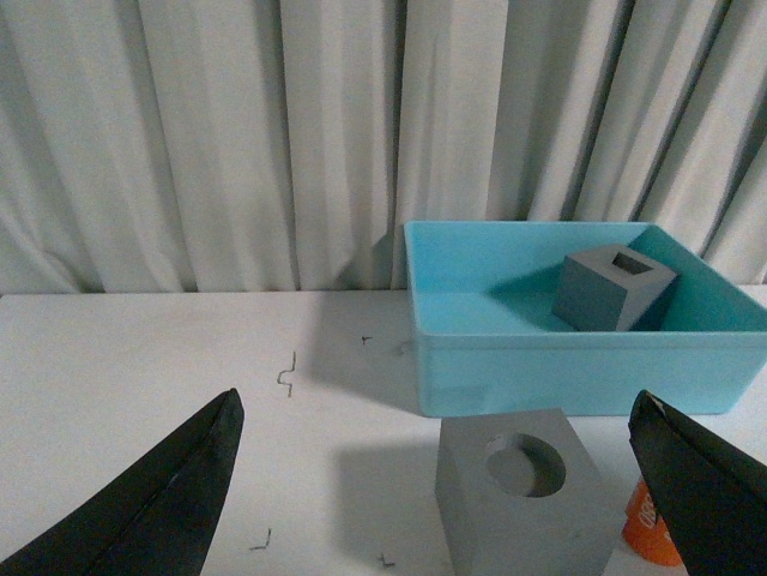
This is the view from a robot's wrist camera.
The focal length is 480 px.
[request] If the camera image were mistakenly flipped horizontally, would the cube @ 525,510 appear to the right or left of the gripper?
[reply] left
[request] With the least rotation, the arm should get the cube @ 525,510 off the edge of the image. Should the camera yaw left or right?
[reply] left
